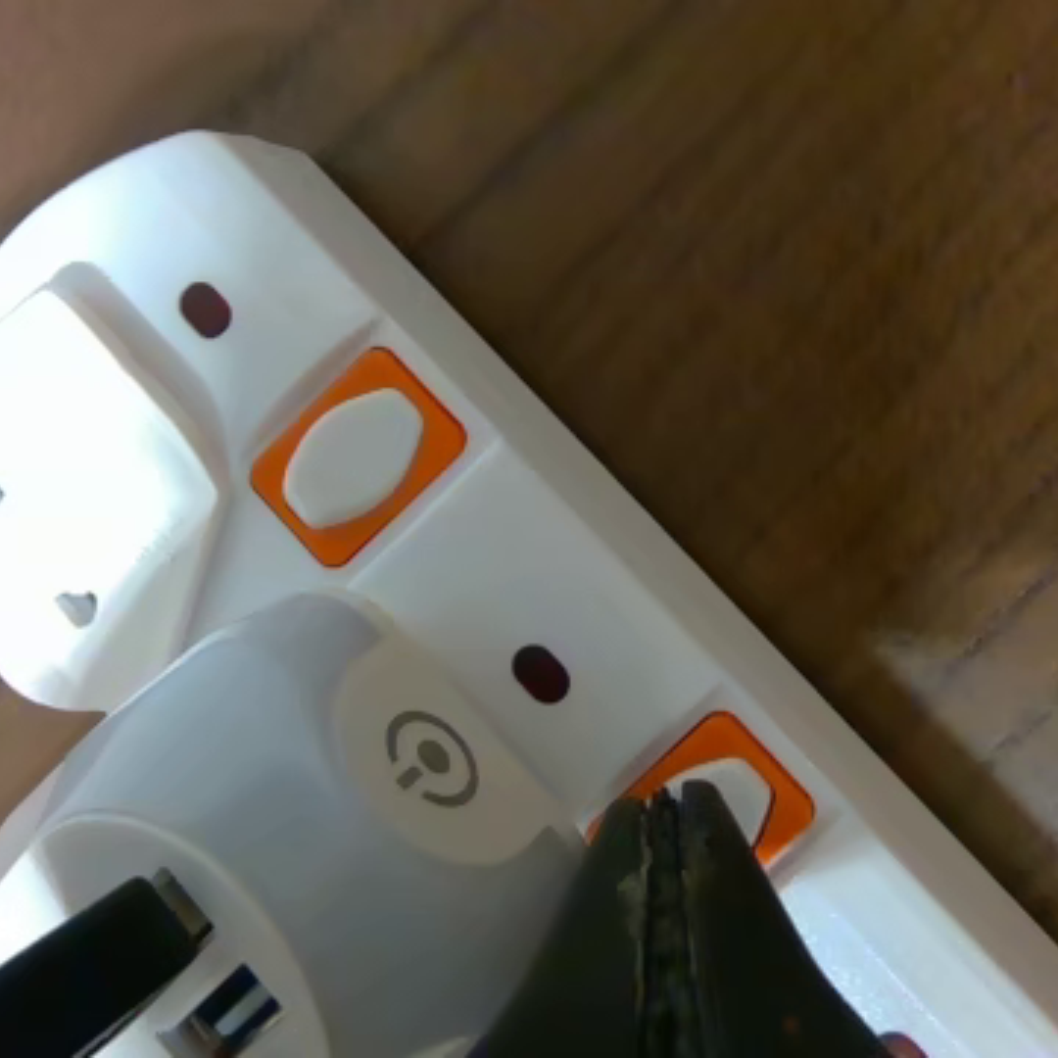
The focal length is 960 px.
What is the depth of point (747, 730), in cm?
10.0
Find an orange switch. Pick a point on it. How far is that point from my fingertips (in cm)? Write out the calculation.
Where the fingertips would meet: at (617, 873), depth ≈ 9.5 cm
Orange switch: at (371, 442), depth ≈ 10.2 cm
Forward = object depth − fingertip depth = 10.2 − 9.5 = 0.7 cm
Right of the fingertips ≈ -2.6 cm
Down from the fingertips ≈ -4.3 cm
Straight-line distance = √(forward² + right² + down²) = √(0.7² + (-2.6)² + (-4.3)²) = 5.1 cm
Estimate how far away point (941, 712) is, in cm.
11.2
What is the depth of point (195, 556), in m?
0.11
